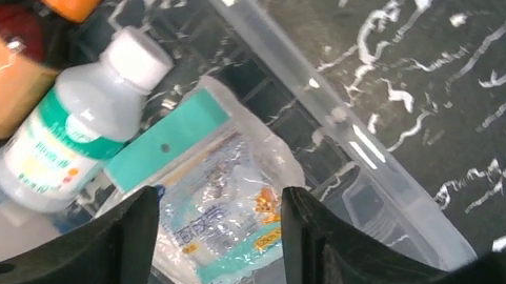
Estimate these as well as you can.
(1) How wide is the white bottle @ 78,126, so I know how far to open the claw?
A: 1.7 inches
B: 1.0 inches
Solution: A
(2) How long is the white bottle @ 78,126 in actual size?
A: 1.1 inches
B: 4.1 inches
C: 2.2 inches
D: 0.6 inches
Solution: B
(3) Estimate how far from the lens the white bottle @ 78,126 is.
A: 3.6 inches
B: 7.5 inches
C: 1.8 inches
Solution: B
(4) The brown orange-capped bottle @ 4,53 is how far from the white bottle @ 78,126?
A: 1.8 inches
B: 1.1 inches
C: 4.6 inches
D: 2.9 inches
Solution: A
